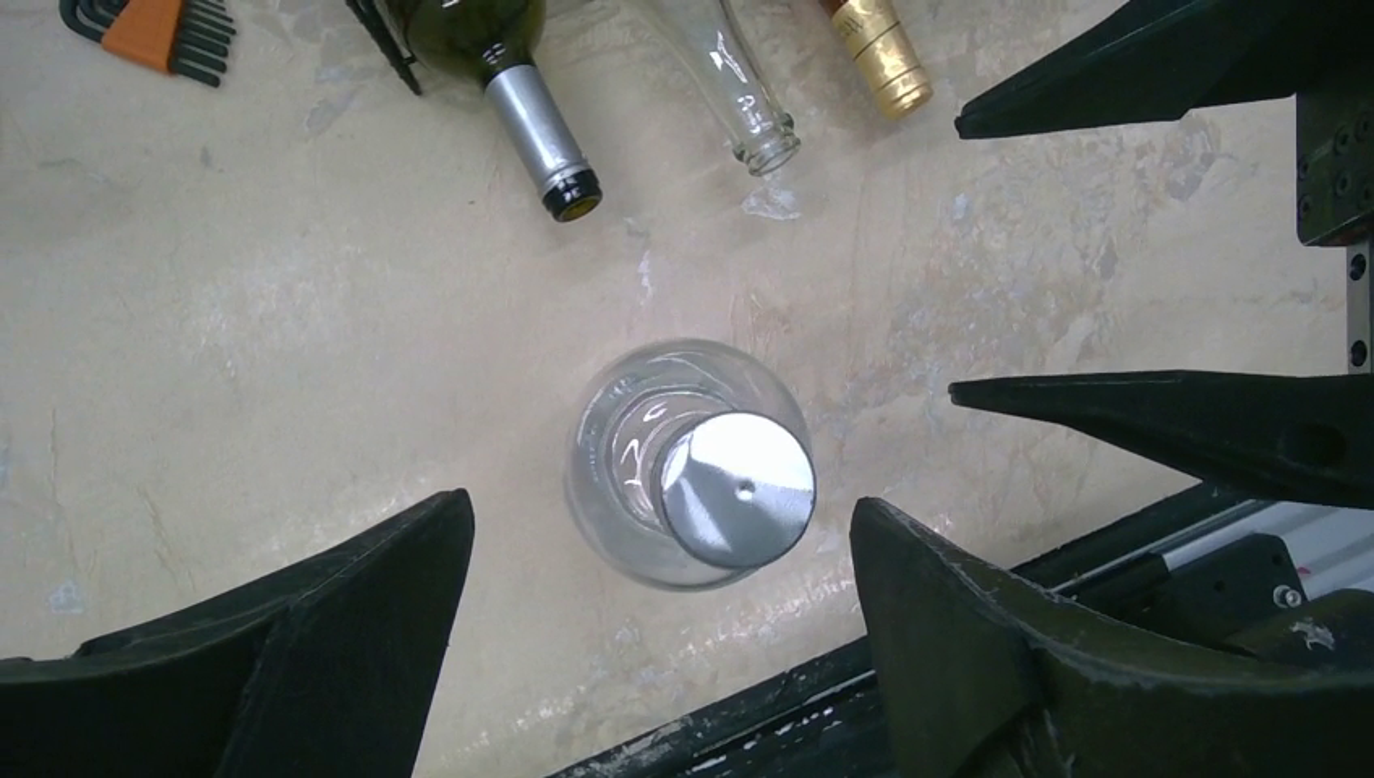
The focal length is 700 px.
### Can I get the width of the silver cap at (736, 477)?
3.2 centimeters.

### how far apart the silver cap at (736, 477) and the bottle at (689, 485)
1.0 centimeters.

